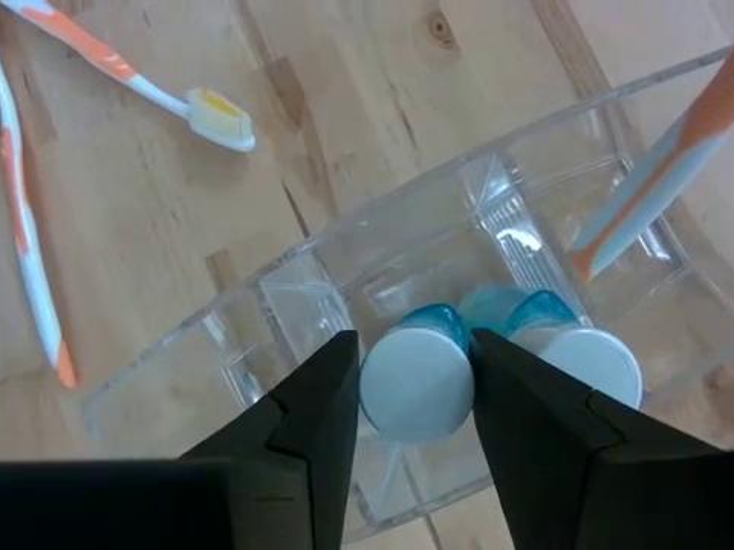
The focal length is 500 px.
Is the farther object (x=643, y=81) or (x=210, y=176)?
(x=210, y=176)

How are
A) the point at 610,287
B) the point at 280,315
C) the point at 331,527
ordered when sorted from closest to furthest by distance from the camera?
the point at 331,527 < the point at 610,287 < the point at 280,315

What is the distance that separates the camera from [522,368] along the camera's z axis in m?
0.09

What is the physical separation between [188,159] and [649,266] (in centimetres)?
19.0

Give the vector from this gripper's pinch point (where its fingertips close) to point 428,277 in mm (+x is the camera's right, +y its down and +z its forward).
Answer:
(12, -17, 85)

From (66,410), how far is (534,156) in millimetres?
224

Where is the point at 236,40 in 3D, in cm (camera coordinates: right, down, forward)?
(-5.6, -10.1, 21.4)

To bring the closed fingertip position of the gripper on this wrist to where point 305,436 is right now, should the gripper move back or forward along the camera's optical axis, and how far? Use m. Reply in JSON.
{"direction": "back", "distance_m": 0.046}

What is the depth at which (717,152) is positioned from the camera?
7.01 inches

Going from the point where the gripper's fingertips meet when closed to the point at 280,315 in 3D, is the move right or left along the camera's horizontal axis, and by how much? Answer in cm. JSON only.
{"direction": "left", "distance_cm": 4.7}

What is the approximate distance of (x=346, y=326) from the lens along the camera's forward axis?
7.84 inches

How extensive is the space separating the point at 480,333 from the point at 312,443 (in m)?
0.06

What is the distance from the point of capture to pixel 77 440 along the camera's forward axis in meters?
0.22

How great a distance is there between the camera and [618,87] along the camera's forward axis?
18.5 centimetres

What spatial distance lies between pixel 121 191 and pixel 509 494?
0.661ft

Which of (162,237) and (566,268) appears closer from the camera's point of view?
(566,268)

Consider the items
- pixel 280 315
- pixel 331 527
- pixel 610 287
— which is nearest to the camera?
pixel 331 527

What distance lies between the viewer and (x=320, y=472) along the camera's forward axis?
0.214 ft

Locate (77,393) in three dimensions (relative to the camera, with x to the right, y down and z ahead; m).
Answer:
(-0.127, 0.052, 0.218)

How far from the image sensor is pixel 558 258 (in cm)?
18.6

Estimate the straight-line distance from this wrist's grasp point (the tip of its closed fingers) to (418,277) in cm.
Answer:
8.8

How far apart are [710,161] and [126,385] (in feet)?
0.82

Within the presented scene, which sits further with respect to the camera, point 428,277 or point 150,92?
point 150,92

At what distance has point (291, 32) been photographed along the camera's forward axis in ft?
0.69

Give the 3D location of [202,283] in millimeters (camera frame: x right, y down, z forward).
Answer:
(-69, 3, 211)

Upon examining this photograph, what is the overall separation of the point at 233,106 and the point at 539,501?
0.18m

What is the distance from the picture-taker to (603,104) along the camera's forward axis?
0.610 feet
